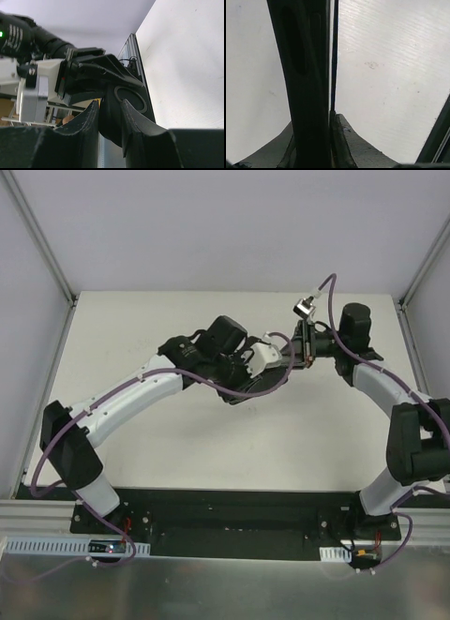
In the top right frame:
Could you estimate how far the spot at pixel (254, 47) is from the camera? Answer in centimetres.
30.8
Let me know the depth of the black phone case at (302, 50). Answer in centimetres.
7.2
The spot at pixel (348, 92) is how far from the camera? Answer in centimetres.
32.5
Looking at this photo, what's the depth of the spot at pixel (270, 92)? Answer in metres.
0.319
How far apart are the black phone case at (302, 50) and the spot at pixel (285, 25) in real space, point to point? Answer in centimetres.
0.9
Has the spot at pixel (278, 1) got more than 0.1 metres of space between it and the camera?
nope
